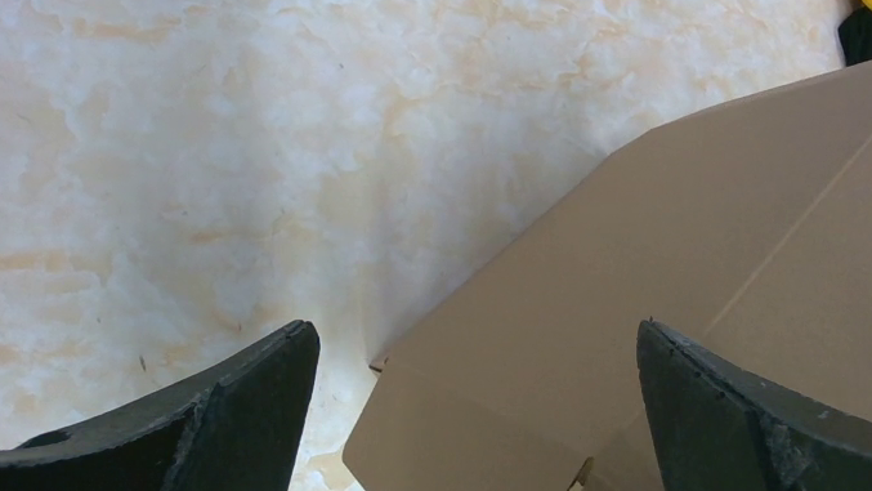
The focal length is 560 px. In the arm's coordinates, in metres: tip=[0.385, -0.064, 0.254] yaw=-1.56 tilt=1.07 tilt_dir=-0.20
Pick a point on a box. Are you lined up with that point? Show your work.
Box: at (790, 226)
Where the gripper would land if lowered vertically: (347, 349)
Offset right in the image ≈ 0.114 m
Offset up in the image ≈ 0.040 m
Image right, in the arm's axes = (cos(yaw), sin(yaw)) = (cos(-1.56), sin(-1.56)) = (0.011, -1.000)
Image up, in the arm's axes = (-sin(yaw), cos(yaw)) = (1.000, 0.011)
Move = offset right * image right + offset up * image up = 0.114 * (0.011, -1.000) + 0.040 * (1.000, 0.011) = (0.041, -0.114) m
Goal = tip + move = (0.385, -0.064) + (0.041, -0.114) = (0.426, -0.178) m
Distance to move = sqrt(0.041^2 + (-0.114)^2) = 0.121 m
Lined up (within 0.02 m)? 0.121 >= 0.02, so no
